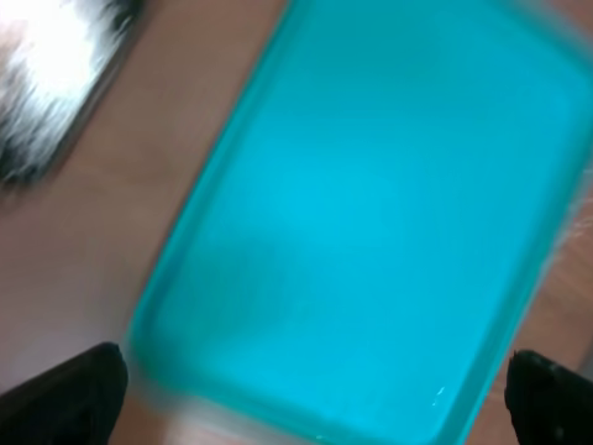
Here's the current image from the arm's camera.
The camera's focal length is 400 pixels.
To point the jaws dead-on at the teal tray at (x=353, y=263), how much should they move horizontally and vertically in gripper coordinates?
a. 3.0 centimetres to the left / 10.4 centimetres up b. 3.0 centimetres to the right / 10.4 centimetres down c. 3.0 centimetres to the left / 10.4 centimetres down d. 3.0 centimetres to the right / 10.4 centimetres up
b. 3.0 centimetres to the right / 10.4 centimetres down
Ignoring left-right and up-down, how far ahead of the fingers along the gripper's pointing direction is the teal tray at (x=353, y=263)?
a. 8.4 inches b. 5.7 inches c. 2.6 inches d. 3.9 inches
a. 8.4 inches
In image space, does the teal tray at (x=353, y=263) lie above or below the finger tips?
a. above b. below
a. above
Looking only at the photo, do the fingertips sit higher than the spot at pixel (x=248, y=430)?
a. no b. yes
b. yes
